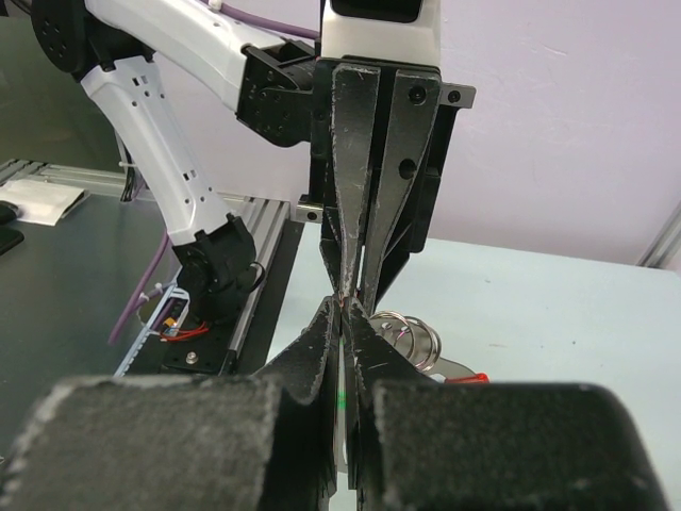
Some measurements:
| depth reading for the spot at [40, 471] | 30 mm |
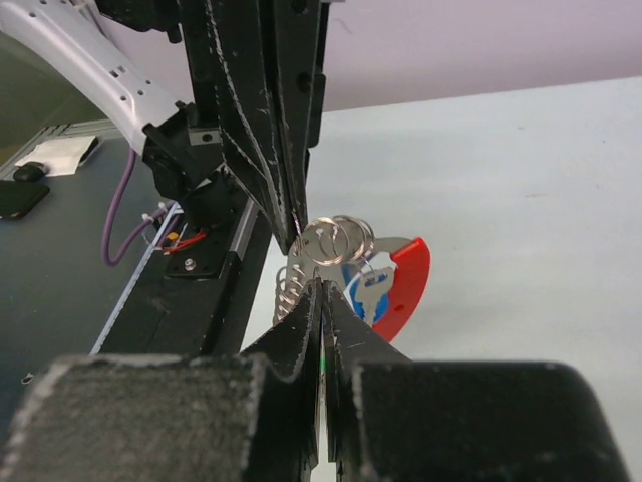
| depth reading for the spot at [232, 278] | 460 mm |
